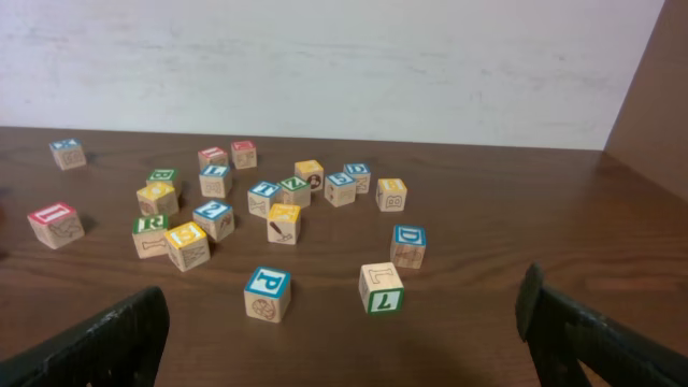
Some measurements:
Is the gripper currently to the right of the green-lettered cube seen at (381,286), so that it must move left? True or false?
False
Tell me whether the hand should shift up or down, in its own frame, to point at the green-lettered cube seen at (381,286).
Down
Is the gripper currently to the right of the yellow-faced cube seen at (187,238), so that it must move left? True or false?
True
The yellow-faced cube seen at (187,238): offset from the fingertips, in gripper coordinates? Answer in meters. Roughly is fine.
0.14 m to the left, 0.10 m down, 0.20 m forward
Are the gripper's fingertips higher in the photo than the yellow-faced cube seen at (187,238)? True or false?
False
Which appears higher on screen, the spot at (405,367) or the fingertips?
The fingertips
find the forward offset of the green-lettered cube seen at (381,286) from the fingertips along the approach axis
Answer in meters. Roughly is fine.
0.16 m
